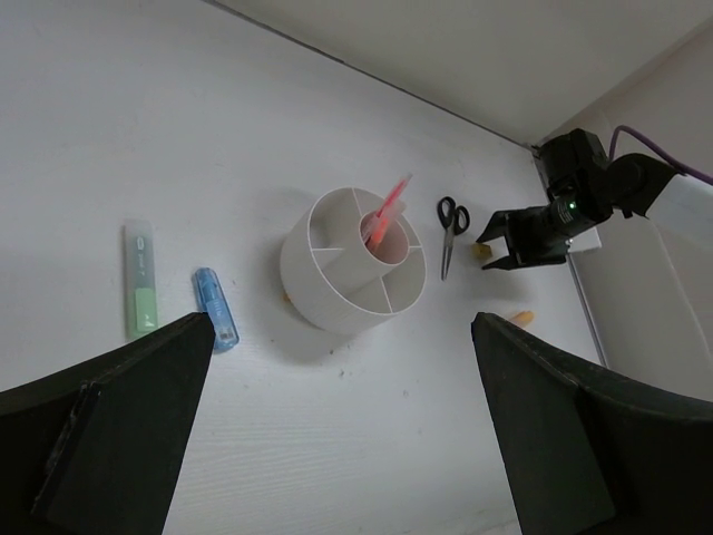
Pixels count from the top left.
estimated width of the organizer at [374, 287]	16.1 cm
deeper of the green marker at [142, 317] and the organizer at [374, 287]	the organizer
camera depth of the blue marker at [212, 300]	42.2 cm
